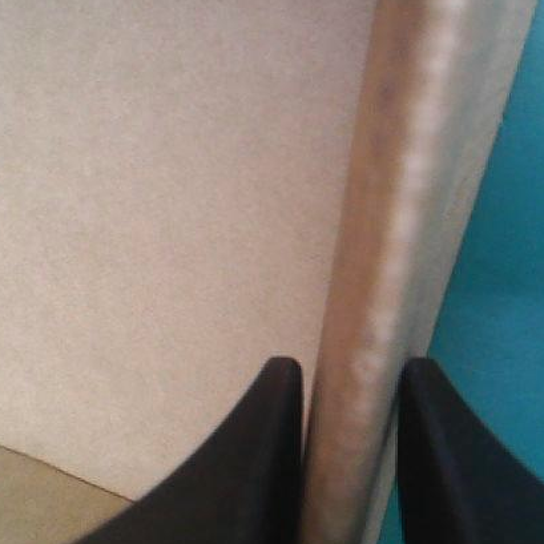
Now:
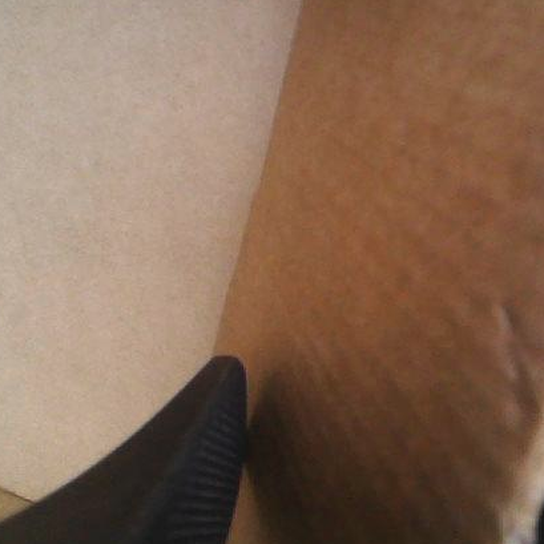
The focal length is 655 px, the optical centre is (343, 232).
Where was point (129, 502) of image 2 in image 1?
on the gripper
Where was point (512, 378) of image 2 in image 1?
moved
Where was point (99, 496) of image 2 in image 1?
on the gripper
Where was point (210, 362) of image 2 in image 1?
on the gripper
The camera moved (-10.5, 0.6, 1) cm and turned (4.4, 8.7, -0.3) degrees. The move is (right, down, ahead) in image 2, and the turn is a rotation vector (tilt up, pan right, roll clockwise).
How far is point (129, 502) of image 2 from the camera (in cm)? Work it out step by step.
Match in image 1: it moves with the camera, so can't triangulate
Depth by eye: about 7.3 cm
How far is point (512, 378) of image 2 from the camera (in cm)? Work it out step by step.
Match in image 1: it moved, so can't triangulate
Depth by eye: about 6.8 cm
